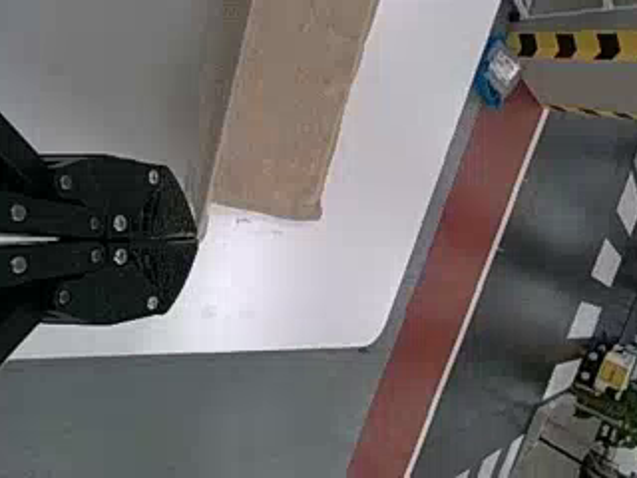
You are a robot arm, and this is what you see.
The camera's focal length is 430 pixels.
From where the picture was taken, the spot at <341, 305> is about 22.5 inches away.
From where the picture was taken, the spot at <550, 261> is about 161.0 inches away.
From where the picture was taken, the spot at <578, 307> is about 225.1 inches away.
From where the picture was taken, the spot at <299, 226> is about 18.8 inches away.
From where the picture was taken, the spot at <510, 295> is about 139.6 inches away.
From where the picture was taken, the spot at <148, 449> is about 56.1 inches away.
